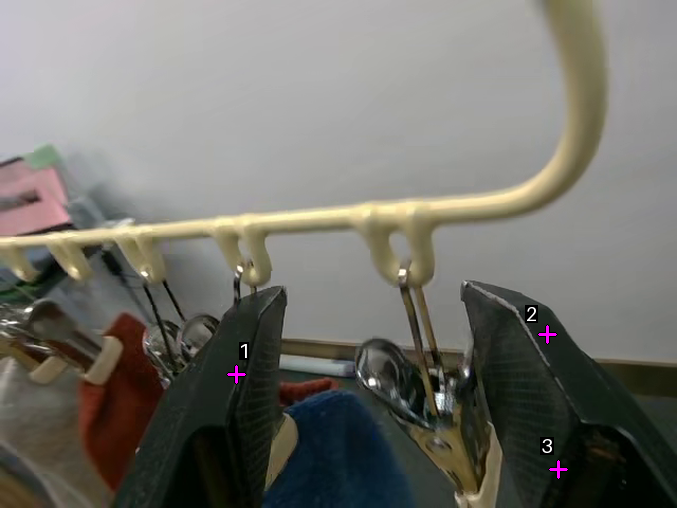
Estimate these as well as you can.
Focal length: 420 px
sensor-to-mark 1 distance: 6.7 cm
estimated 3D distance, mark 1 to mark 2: 5.3 cm
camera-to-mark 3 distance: 6.5 cm
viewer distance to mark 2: 7.1 cm
